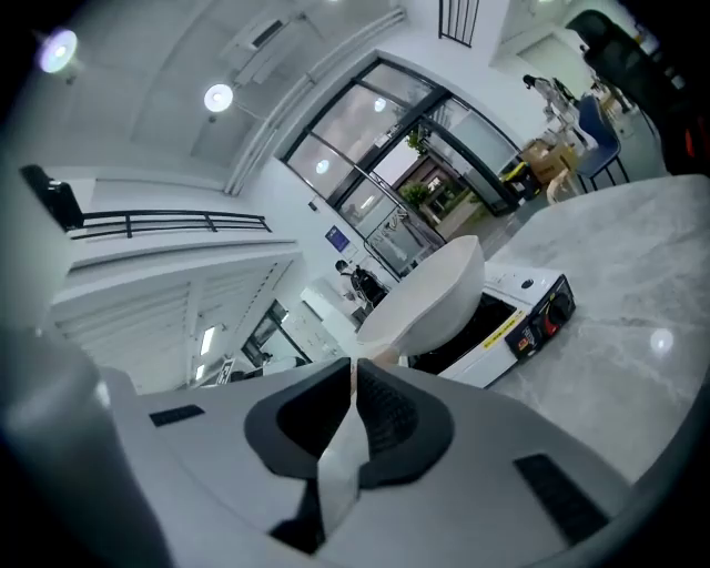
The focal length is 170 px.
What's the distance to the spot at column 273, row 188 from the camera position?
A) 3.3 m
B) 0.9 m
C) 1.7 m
A
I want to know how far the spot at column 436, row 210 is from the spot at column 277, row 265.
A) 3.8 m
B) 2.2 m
A
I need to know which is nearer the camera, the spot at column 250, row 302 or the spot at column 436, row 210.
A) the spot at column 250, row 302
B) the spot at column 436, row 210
B
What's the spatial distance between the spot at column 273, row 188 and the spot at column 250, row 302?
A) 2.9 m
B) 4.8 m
A
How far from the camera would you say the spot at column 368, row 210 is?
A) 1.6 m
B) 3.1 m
B
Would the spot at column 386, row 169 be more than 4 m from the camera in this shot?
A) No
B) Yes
A
